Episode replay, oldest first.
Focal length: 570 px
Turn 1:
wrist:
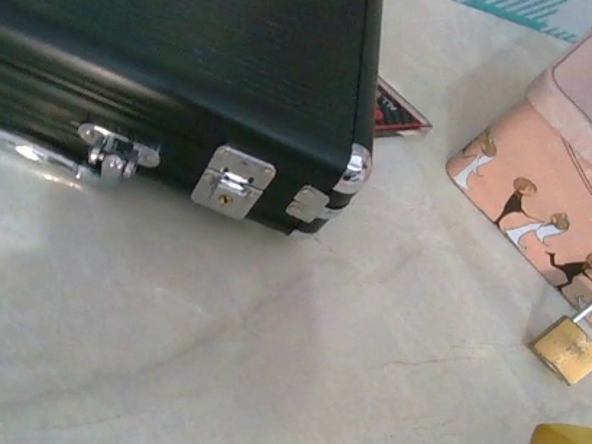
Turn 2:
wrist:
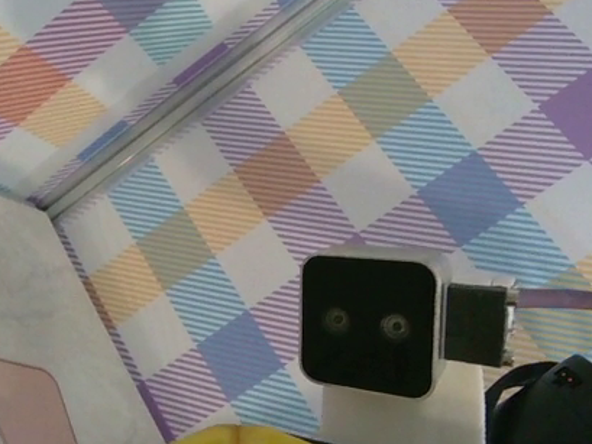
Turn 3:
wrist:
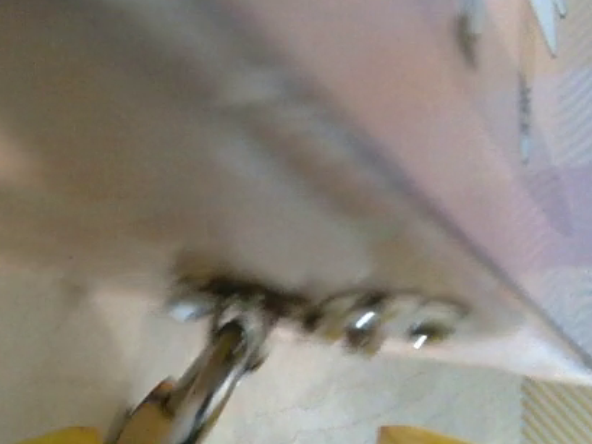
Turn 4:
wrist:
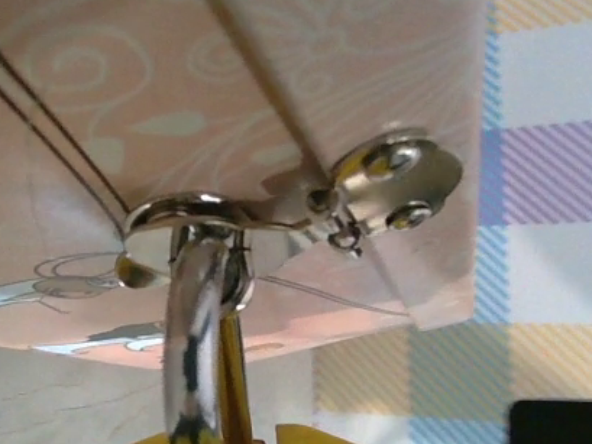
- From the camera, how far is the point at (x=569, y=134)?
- Its depth is about 20.7 in.
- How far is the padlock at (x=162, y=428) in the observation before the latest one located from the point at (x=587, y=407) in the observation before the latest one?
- ~19.5 in
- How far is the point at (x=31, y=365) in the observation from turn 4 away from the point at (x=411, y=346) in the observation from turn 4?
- Best guess: 16.9 in.
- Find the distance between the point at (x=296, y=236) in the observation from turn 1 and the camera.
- Roughly 11.7 in.
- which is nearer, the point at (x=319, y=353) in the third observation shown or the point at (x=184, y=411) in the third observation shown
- The point at (x=184, y=411) in the third observation shown is in front.
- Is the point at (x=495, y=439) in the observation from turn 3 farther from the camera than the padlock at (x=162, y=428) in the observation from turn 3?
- Yes.
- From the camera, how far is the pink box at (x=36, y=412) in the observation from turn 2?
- That's 13.8 in.
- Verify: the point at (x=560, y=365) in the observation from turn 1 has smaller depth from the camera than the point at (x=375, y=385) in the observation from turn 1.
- No.
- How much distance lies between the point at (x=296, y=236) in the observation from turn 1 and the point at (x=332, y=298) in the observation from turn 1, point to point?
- Around 1.5 in, point to point.
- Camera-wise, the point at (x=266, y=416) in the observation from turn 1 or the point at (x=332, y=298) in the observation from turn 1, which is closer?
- That would be the point at (x=266, y=416) in the observation from turn 1.
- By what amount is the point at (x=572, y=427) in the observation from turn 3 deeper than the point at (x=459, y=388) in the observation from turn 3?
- Depth difference is 6.8 in.
